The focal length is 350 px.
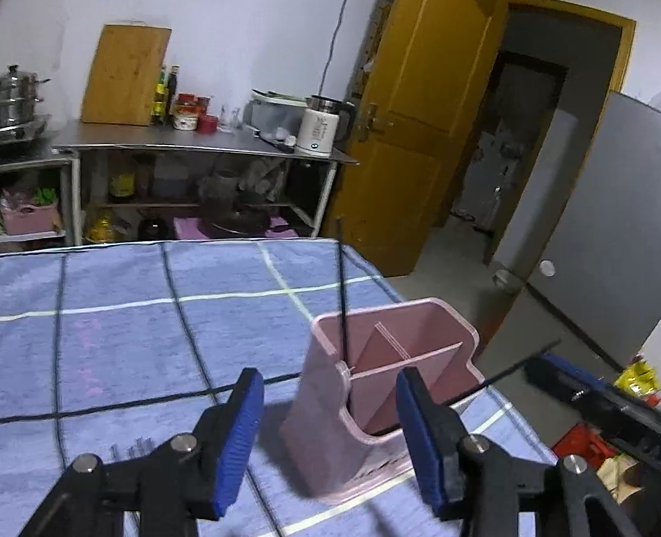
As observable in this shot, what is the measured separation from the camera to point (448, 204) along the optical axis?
3.331 m

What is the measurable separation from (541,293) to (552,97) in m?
2.311

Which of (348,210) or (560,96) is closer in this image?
(348,210)

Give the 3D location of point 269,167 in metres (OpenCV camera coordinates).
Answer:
(-0.274, -0.455, 1.510)

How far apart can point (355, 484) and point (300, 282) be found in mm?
339

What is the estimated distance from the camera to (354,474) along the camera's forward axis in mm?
234

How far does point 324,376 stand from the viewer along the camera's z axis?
0.760ft

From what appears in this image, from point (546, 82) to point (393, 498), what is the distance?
3.527 metres

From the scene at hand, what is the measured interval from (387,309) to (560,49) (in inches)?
128.73

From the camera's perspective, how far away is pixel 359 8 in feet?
4.715

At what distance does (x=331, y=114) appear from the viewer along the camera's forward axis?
4.117 feet

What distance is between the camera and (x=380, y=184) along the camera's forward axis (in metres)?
1.719

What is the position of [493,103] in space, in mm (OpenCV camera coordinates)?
(1702, -1752, 3074)

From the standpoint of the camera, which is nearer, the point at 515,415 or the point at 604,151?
the point at 515,415

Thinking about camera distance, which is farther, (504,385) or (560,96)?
(560,96)

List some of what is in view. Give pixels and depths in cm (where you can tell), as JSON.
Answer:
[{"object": "kettle", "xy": [318, 129], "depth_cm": 127.0}, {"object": "grey fridge", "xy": [631, 238]}, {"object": "steel shelf", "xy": [198, 142], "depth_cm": 111.9}, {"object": "orange door", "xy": [424, 123], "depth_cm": 164.2}, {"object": "pink divided utensil holder", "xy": [443, 309], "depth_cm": 32.1}]

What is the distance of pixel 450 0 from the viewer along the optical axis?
4.105 feet

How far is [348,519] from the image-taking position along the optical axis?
239 mm
